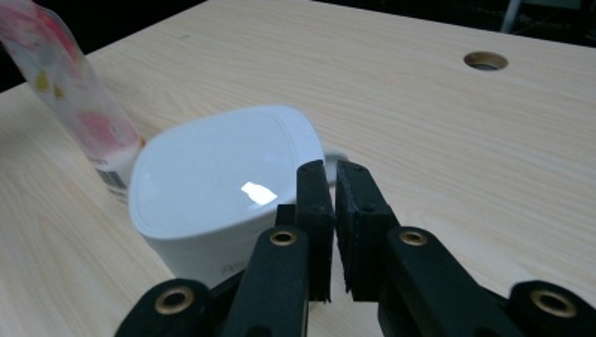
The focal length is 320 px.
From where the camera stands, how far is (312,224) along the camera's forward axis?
7.8 centimetres

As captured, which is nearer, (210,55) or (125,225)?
(125,225)

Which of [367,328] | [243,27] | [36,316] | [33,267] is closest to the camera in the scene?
[367,328]

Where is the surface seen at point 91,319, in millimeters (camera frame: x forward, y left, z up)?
(220, 141, -103)

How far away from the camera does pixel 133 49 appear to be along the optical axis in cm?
52.8

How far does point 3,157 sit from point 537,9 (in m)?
2.027

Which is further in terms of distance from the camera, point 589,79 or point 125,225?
point 589,79

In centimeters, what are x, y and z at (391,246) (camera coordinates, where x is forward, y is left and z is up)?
(6.9, -2.0, -1.7)

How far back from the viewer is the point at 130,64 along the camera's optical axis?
0.491 metres

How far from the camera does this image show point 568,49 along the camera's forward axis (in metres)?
0.388

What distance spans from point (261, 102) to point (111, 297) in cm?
24.3

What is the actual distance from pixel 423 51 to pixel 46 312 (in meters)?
0.469

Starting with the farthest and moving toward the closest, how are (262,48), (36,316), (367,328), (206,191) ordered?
(262,48) → (36,316) → (367,328) → (206,191)

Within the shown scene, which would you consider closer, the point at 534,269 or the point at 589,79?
the point at 534,269

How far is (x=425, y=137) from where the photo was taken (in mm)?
308

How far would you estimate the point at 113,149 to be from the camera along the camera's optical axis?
0.233 meters

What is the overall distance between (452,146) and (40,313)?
35.2cm

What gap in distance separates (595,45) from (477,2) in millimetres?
1126

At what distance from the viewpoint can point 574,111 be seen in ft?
1.022

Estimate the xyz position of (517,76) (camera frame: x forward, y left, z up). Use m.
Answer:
(0.360, -0.249, 0.104)

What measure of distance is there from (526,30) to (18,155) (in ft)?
6.413

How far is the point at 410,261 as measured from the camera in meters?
0.063

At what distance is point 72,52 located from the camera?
0.644ft
